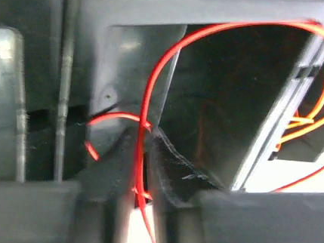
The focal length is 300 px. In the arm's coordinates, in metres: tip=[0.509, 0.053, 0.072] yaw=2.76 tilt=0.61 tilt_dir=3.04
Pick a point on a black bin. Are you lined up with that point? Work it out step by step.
Black bin: at (82, 9)
Where the gripper would land if lowered straight down: (96, 82)
Error right in the picture ~ -0.032 m
Error up in the picture ~ 0.083 m
Picture right, in the arm's axes = (cos(yaw), sin(yaw)) = (cos(2.76), sin(2.76)) = (-0.928, 0.372)
Picture up, in the arm's axes = (-sin(yaw), cos(yaw)) = (-0.372, -0.928)
Move = error right * picture right + error up * picture up = -0.032 * (-0.928, 0.372) + 0.083 * (-0.372, -0.928) = (-0.001, -0.089) m
New position = tip + move = (0.509, 0.053) + (-0.001, -0.089) = (0.508, -0.036) m
Distance to move = sqrt((-0.001)**2 + (-0.089)**2) = 0.089 m
Lined up (within 0.02 m)? 0.089 >= 0.02, so no
